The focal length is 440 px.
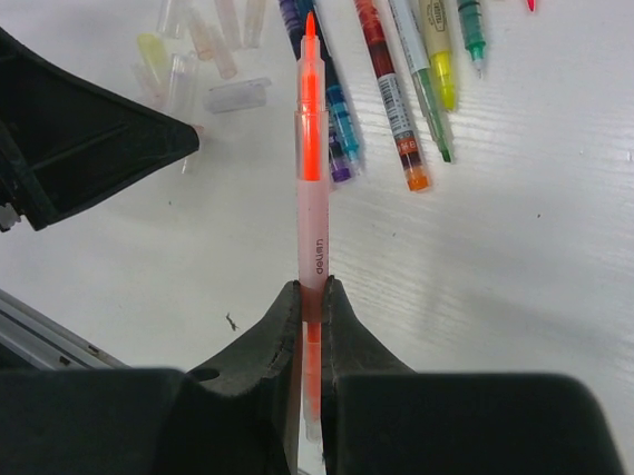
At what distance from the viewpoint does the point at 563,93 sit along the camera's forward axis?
0.178 meters

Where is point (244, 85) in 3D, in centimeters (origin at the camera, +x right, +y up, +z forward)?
(-4.2, 9.0, 25.9)

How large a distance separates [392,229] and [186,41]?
18.0cm

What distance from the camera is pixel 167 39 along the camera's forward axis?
0.286 metres

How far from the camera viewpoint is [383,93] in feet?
0.692

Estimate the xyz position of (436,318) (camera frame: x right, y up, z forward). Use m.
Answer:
(0.058, -0.040, 0.213)

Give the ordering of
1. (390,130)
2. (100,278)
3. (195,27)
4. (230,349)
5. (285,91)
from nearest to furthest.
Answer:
1. (230,349)
2. (390,130)
3. (285,91)
4. (195,27)
5. (100,278)

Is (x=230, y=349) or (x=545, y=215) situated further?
(x=545, y=215)

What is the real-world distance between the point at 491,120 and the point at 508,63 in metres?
0.025

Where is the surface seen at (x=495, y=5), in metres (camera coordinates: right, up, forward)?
(0.078, 0.102, 0.188)

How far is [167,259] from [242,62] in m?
0.139

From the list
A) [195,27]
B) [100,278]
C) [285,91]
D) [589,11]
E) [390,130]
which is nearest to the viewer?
[589,11]

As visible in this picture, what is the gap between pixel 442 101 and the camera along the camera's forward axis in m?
0.201

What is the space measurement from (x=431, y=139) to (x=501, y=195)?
0.042m

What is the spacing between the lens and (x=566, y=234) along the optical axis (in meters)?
0.182

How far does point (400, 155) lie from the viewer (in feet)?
0.686

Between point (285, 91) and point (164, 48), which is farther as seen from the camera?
point (164, 48)

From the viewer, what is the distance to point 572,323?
18.4 centimetres

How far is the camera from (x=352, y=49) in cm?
22.3

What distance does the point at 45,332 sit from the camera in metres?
0.381

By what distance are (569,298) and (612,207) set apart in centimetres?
4.1

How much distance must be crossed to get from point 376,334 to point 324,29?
0.534ft

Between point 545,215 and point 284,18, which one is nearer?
point 545,215
